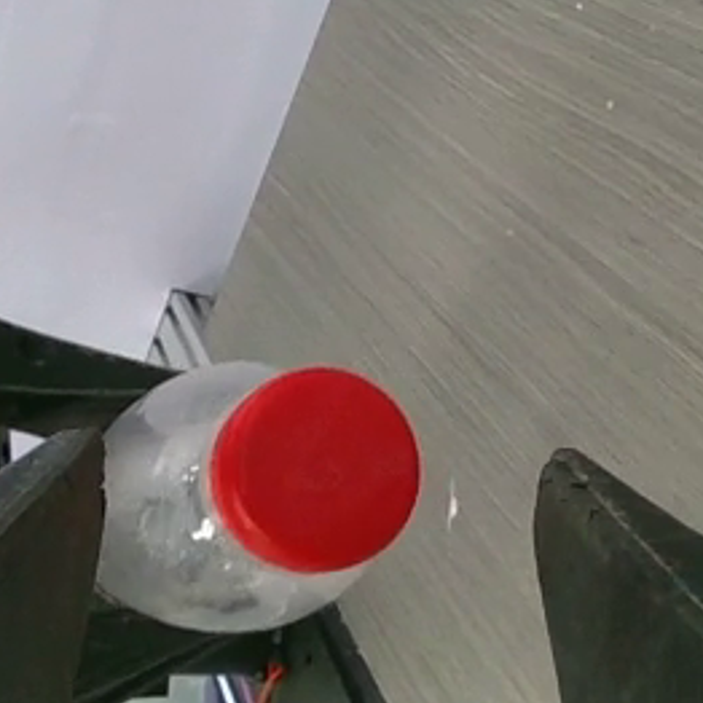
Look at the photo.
Input: I'm curious, is the red cap seen at x=315, y=457 narrower than 2 centimetres? True or false?
Output: false
Input: As the camera sees it, how much left or right, up or down, and forward or back does the bottle seen at x=256, y=481 need to travel to get to the red cap seen at x=315, y=457? Measure in cm.
Output: 0.9 centimetres right / 0.3 centimetres up / 0.2 centimetres forward
